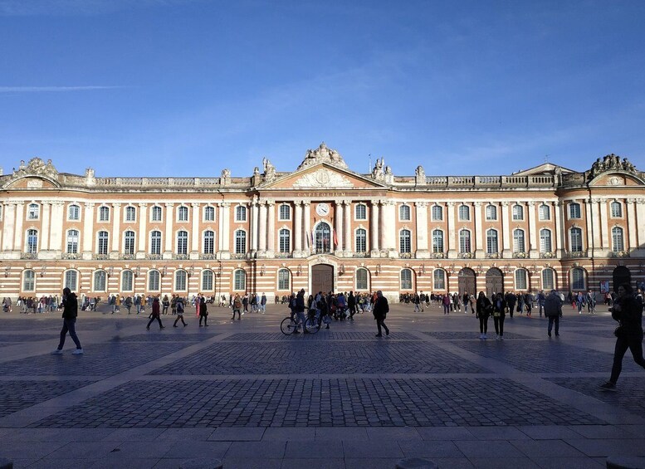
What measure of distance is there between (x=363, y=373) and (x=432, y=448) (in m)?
5.48

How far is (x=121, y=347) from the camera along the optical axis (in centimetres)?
1723

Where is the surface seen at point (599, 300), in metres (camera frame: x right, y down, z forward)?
(29.10, 6.97, 53.41)

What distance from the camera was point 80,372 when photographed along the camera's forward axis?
11977 mm

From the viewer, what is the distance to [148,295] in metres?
55.5

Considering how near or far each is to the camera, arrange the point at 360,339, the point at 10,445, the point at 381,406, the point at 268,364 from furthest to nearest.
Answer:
the point at 360,339
the point at 268,364
the point at 381,406
the point at 10,445

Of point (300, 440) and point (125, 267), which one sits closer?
point (300, 440)

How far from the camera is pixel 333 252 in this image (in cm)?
5444

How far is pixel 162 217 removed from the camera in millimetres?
57219

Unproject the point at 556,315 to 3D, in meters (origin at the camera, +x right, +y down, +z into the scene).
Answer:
(9.16, 3.15, 19.91)

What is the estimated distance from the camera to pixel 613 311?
10.0 m

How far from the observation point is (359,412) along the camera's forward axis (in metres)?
7.95

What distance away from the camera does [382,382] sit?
10492mm

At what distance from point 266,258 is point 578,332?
121 ft

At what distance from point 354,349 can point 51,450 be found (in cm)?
1108

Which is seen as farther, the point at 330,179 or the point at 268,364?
the point at 330,179

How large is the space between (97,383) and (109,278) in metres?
49.0

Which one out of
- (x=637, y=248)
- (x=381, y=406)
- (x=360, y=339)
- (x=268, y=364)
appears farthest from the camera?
(x=637, y=248)

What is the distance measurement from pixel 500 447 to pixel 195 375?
24.0 feet

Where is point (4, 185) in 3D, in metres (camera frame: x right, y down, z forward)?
(-34.31, -5.28, 54.91)

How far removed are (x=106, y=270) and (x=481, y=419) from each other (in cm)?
5498

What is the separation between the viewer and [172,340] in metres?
19.5
